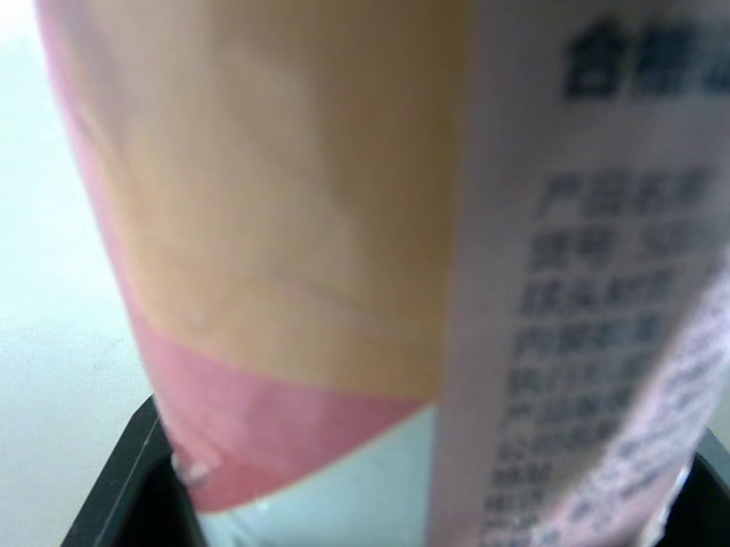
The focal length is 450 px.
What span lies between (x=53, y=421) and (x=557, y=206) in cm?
12.7

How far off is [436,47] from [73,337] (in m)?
0.12

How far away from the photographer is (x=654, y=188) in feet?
0.15

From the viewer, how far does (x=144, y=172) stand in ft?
0.21

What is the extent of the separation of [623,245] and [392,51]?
0.03 metres

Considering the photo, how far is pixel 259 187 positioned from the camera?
52mm

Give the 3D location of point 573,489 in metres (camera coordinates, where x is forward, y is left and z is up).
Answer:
(0.056, -0.026, -0.028)

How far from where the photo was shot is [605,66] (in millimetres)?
44

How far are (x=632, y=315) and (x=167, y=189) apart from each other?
0.06m

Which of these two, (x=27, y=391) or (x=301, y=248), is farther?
(x=27, y=391)

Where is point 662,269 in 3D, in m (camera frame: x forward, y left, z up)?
(0.049, -0.033, 0.000)

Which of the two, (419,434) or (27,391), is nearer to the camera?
(419,434)

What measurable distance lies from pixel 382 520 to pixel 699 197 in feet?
0.17

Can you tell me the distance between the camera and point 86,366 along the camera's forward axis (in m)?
0.12

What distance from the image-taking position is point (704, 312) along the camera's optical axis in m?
0.05

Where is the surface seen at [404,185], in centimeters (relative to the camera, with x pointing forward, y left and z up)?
(4.7, -0.4, 0.9)

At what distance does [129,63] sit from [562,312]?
0.224 ft

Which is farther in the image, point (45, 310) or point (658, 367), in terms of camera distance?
point (45, 310)

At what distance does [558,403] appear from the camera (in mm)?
52

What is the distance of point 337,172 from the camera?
0.159 feet

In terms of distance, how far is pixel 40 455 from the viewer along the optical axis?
10.9 cm
